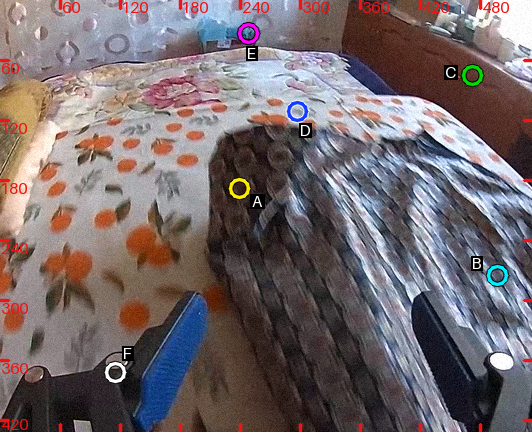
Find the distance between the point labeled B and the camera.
7.8 inches
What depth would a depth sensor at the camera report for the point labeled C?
44.9 inches
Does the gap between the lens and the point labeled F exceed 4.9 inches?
no
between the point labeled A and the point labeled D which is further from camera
the point labeled D
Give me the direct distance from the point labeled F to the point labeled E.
78.0 inches
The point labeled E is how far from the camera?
66.8 inches
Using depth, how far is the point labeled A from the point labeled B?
8.0 inches
